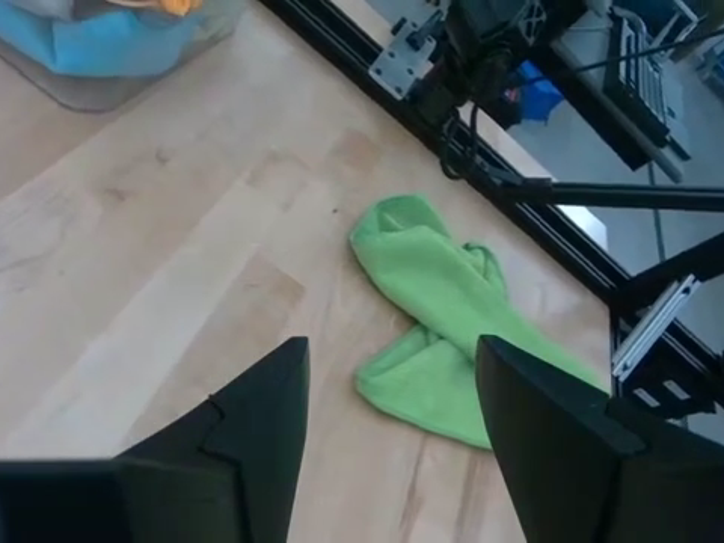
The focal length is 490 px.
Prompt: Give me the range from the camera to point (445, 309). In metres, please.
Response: roughly 0.43 metres

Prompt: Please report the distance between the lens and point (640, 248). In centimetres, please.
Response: roughly 321 centimetres

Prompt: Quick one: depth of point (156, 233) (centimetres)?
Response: roughly 34 centimetres

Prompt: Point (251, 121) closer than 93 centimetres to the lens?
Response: yes

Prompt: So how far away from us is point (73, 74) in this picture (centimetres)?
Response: roughly 33 centimetres

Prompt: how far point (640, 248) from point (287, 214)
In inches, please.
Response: roughly 132 inches

